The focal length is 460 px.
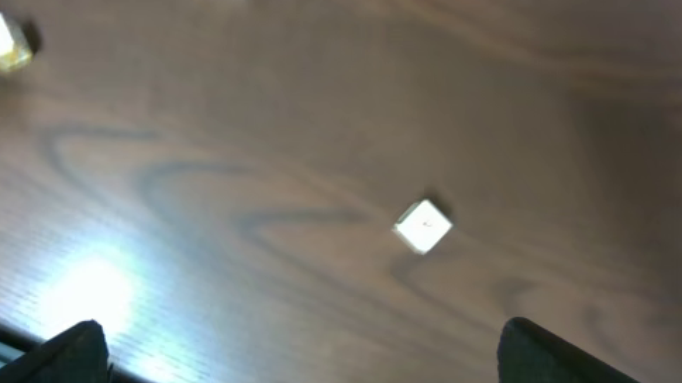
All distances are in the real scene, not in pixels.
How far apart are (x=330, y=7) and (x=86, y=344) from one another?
38.5cm

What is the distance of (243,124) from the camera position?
0.397 m

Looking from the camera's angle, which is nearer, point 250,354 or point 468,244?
point 250,354

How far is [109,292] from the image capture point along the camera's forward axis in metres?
0.373

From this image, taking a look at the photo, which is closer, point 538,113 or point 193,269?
point 193,269

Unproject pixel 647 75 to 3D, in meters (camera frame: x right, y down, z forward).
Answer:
(0.276, -0.106, 0.440)

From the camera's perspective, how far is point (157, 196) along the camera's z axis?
38.4 centimetres

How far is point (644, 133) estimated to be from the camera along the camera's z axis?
0.435 meters

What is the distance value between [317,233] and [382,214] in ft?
0.192

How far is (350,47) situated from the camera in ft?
1.353

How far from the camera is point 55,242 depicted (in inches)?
14.60

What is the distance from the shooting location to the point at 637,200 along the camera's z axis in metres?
0.429

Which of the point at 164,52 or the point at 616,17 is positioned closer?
the point at 164,52

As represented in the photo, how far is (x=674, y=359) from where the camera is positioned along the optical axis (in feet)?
1.381

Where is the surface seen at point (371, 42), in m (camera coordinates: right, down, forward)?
(0.026, -0.134, 0.415)

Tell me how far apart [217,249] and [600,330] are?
0.338 m

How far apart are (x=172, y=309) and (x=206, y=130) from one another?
0.157m

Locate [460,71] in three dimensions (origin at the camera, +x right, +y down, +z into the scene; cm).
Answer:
(10.6, -10.8, 42.1)

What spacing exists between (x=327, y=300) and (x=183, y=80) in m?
0.230

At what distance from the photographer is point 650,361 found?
41.8 cm

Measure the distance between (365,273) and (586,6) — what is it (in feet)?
1.046
